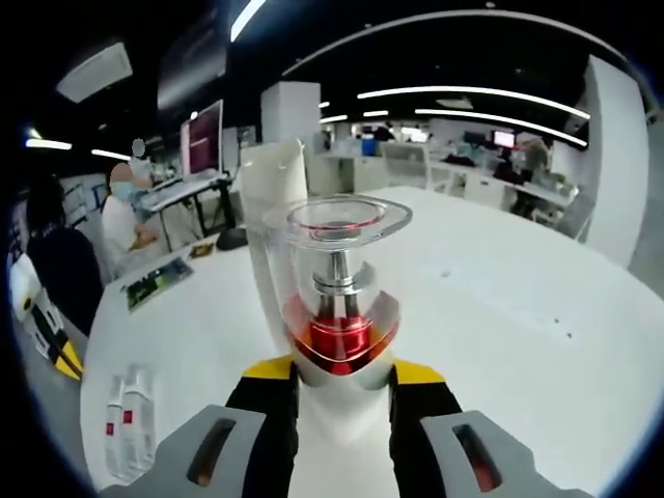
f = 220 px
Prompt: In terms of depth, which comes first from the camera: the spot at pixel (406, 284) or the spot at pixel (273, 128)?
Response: The closer one is the spot at pixel (406, 284).

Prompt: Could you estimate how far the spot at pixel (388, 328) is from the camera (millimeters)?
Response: 80 millimetres from the camera.

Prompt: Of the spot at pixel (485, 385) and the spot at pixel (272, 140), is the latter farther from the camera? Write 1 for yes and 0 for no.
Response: 1

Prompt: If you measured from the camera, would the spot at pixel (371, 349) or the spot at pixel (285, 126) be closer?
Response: It looks like the spot at pixel (371, 349) is nearer.

